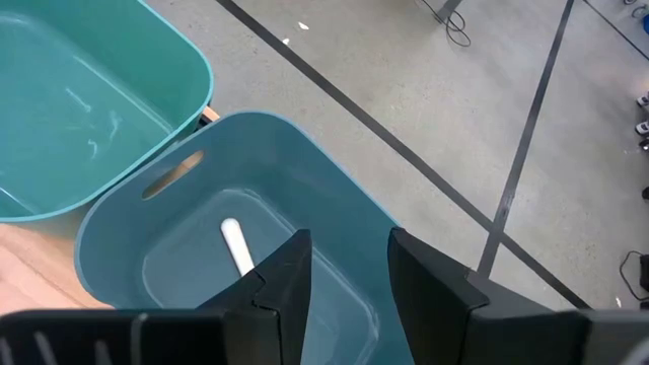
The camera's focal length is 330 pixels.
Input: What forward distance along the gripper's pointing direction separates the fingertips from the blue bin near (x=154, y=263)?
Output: 6.4 inches
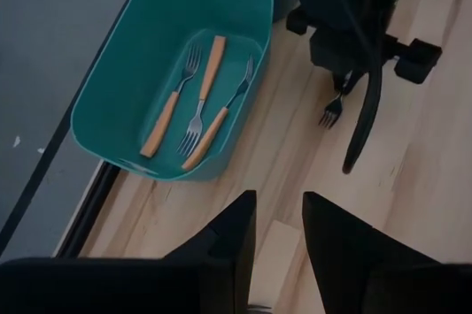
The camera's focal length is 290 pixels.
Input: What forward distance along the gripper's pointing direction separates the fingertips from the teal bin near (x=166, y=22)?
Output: 14.7 inches
